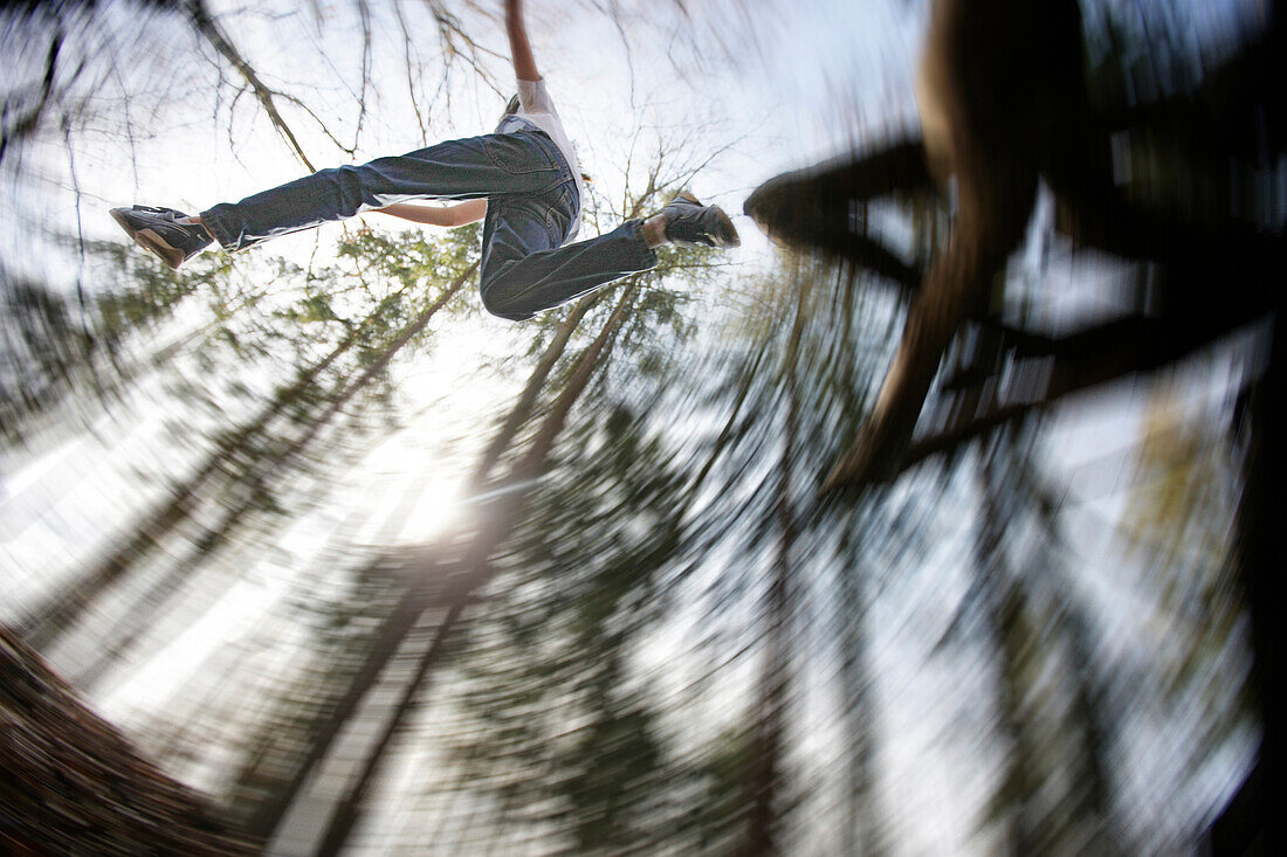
Operator: how wide the gray sneaker seen at (163, 233) is, in cm?
Robot: 12
Operator: will need to grip the blue jeans, how wide is it
[cm]
Robot: 42
Operator: How far is the blue jeans seen at (463, 174) away from the gray sneaker seen at (163, 233), in cm?
Robot: 77
